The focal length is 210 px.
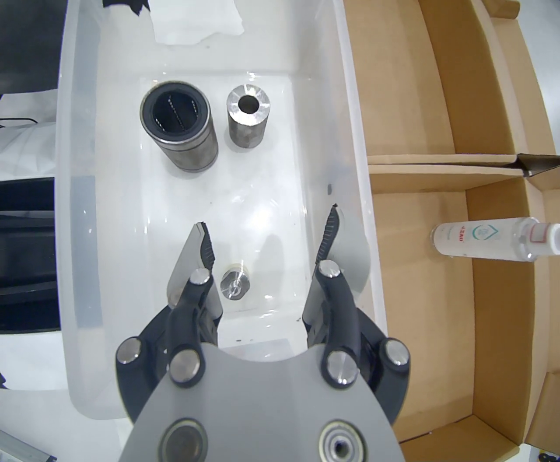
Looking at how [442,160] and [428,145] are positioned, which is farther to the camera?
[428,145]

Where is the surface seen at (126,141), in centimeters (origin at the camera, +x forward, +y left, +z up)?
(21.0, 14.9, 8.5)

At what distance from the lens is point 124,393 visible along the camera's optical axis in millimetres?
58

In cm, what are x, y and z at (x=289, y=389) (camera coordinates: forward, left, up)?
(5.3, -0.5, -4.4)

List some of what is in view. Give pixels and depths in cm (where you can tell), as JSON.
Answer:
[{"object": "clear plastic bin", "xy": [349, 130]}, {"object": "small metal nut", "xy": [236, 287], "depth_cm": 21.6}, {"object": "black-lined bearing", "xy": [179, 124], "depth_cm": 18.5}, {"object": "plain metal sleeve", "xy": [246, 116], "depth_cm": 17.9}]

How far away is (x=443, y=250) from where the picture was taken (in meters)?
0.236

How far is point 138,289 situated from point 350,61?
0.273 meters

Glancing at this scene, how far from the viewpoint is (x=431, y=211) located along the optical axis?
0.828ft

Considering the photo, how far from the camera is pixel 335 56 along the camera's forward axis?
0.154 meters

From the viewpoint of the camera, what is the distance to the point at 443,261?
0.825 ft

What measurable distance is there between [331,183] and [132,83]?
9.19 inches

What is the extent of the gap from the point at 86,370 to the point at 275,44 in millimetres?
302

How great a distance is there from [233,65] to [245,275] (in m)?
0.231

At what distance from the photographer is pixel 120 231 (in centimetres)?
20.6

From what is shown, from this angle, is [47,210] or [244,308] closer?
[244,308]

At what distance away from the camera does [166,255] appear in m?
0.213

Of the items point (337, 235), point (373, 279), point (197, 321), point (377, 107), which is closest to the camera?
point (197, 321)

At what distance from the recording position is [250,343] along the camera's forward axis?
0.218 metres
